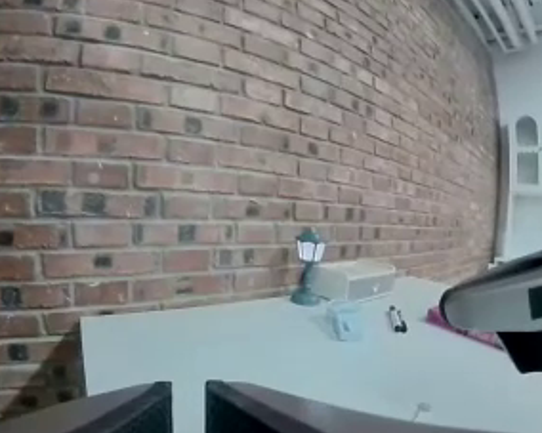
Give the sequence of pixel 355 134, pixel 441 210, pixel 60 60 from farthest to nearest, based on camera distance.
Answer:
pixel 441 210, pixel 355 134, pixel 60 60

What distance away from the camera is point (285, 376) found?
0.38m

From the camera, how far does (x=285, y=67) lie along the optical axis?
29.50 inches

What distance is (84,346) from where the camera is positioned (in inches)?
13.95

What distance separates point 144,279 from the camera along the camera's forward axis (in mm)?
535

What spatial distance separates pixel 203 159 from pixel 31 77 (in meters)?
0.38

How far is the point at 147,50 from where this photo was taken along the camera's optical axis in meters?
0.52

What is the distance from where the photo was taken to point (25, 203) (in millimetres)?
383

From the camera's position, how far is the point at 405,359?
0.46m

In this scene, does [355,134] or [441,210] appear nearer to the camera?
[355,134]

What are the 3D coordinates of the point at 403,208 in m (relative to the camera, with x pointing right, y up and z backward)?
(0.534, 0.035, -1.180)

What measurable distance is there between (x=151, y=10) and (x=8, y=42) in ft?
0.98

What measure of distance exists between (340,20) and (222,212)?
77.8 cm

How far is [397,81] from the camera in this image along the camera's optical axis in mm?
1132

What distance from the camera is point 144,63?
1.678ft

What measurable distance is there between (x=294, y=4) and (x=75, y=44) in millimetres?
626

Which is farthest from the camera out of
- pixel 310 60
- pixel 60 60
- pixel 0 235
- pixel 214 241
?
pixel 310 60

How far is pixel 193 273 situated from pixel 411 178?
3.291 feet

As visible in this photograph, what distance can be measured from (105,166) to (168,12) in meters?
0.37

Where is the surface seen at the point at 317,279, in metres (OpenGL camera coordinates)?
(0.132, -0.170, -0.801)

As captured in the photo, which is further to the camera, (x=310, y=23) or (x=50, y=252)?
(x=310, y=23)

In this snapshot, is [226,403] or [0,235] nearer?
[226,403]

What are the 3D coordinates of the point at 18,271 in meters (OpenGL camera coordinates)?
(-0.440, -0.093, -0.374)
